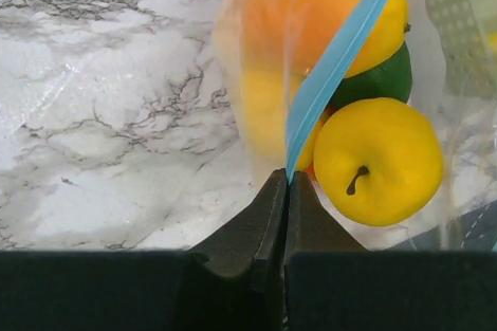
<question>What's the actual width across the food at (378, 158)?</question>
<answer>7.3 centimeters.</answer>
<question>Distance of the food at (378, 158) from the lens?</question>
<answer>22.7 centimeters.</answer>
